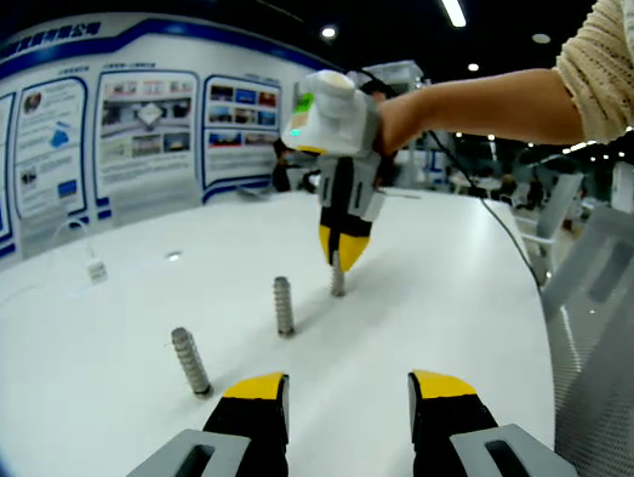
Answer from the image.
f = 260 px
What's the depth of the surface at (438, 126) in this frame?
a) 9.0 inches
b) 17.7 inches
a
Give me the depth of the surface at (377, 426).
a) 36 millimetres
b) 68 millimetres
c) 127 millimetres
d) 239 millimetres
c
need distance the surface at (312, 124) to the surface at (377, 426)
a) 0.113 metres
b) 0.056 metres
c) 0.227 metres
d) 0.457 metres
c
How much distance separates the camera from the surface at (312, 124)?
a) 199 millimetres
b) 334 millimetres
a
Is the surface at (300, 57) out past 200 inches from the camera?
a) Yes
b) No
b
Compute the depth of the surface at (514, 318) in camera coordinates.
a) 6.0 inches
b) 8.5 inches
b
